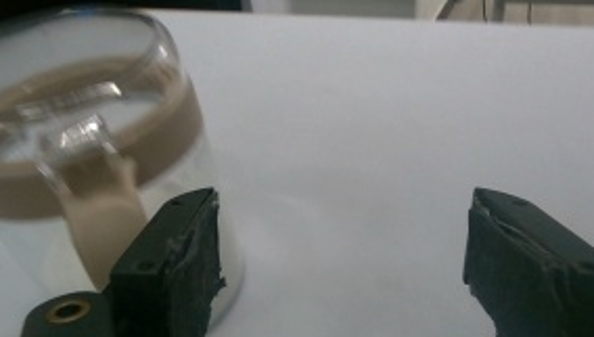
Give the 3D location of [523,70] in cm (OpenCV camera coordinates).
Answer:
(16.6, -7.2, 33.4)

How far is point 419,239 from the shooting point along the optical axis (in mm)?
211

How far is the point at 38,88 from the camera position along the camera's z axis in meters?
0.173

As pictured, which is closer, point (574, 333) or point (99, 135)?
point (574, 333)

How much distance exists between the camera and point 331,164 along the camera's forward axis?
10.56 inches

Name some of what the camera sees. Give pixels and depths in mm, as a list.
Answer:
- jar (59, 153): 108 mm

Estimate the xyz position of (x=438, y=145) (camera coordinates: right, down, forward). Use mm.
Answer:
(84, -13, 270)

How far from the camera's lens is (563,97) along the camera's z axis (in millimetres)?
297

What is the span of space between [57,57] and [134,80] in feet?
0.129

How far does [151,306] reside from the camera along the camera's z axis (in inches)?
2.73

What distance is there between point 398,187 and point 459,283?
6.9 cm

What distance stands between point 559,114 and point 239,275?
0.721ft

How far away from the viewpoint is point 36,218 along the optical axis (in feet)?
0.419

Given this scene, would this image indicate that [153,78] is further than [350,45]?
No

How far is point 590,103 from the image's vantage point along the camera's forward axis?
0.286 m

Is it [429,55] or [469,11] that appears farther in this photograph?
[469,11]

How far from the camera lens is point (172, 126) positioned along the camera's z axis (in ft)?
0.460

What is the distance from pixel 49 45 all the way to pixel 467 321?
0.642 feet
